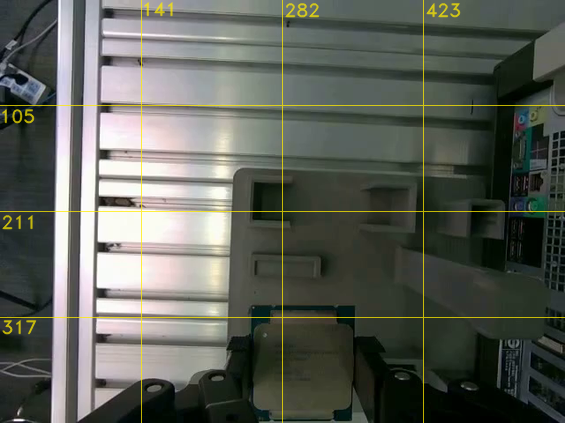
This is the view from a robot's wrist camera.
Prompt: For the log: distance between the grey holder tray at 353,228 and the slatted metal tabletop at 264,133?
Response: About 11.1 cm.

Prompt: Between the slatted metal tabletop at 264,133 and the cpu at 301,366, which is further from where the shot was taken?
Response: The slatted metal tabletop.

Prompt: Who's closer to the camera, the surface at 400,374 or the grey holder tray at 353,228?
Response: The surface at 400,374.

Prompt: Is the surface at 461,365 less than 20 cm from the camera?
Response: No.

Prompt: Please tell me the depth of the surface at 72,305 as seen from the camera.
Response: About 29.9 cm.

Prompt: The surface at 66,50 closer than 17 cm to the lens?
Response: No.

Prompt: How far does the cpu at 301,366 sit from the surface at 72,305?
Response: About 24.7 cm.

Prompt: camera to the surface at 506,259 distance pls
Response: About 28.9 cm.

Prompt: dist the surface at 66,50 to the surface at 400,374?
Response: About 34.2 cm.

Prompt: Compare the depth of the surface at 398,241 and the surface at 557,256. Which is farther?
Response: The surface at 398,241.

